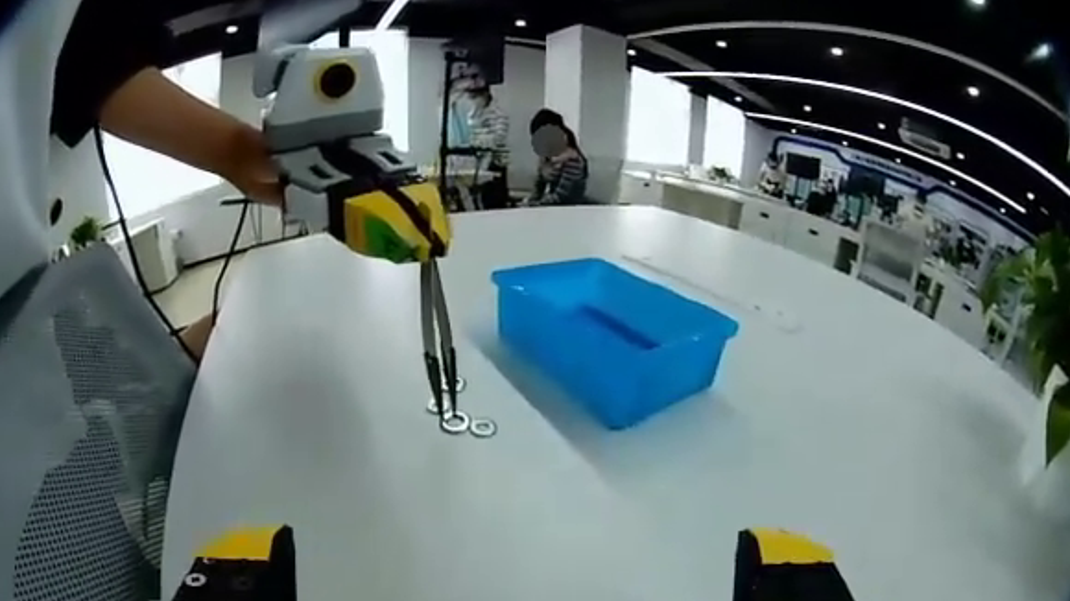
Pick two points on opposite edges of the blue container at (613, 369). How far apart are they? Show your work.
Real size ≈ 17.0 cm
Edges: (501, 297), (705, 387)
Apparent size = √((705 − 501)² + (387 − 297)²) = 223 px
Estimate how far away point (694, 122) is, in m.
4.868
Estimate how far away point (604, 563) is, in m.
0.151
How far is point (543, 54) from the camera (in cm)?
389.2
